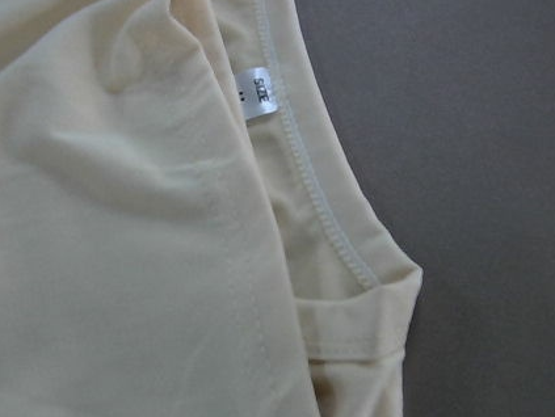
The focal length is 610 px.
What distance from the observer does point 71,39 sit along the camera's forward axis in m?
0.221

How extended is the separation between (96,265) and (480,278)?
0.387 ft

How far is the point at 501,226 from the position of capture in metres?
0.185

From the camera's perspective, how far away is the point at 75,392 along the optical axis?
175mm

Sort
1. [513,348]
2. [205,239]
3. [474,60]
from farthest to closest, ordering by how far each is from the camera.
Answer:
[474,60]
[205,239]
[513,348]

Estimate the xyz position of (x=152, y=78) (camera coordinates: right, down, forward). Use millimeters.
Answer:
(-45, -47, 220)

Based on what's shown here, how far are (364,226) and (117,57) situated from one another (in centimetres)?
11.0

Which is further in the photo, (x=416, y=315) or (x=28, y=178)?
(x=28, y=178)

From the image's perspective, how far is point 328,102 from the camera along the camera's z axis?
0.700ft

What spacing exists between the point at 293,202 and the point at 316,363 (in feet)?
0.171

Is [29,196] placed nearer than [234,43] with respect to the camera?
Yes

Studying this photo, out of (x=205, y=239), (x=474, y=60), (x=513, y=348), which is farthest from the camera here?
(x=474, y=60)

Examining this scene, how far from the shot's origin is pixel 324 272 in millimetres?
184

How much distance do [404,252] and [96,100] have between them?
0.392 ft

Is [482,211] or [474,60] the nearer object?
[482,211]

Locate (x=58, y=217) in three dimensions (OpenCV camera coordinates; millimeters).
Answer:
(-72, 3, 199)

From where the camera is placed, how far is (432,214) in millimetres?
190

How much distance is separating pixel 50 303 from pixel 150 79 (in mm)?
86

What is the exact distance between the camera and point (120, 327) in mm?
183

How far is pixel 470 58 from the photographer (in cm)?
21.2

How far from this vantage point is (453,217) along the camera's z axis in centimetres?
18.9

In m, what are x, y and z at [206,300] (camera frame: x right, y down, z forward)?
(-0.021, 0.028, 0.183)

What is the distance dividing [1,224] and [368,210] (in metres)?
0.119
